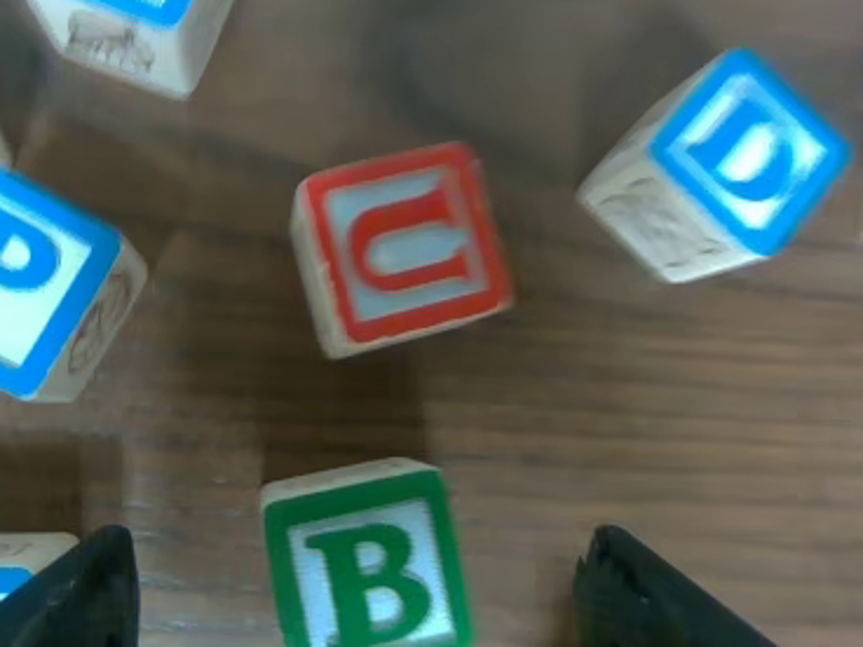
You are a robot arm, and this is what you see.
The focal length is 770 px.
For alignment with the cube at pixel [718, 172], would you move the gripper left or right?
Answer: right
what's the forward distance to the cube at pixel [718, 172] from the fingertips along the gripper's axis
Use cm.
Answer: 6.4 centimetres
